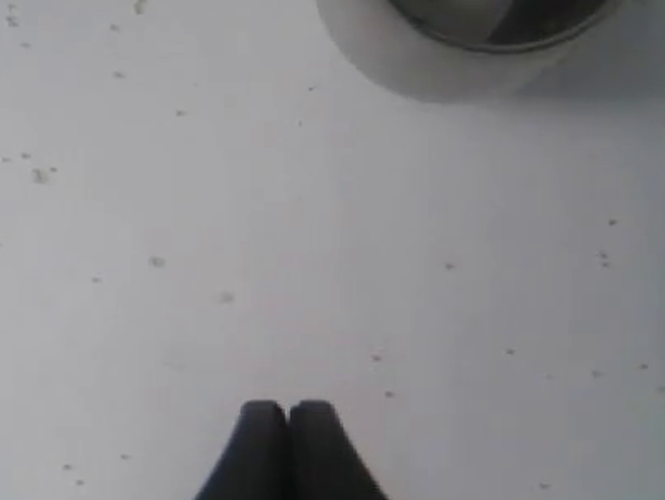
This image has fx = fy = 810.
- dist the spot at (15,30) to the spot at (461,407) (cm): 17.2
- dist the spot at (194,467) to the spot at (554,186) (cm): 13.6
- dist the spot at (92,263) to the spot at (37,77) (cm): 5.7
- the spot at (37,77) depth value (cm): 23.5
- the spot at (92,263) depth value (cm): 23.8
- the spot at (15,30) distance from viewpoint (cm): 23.4
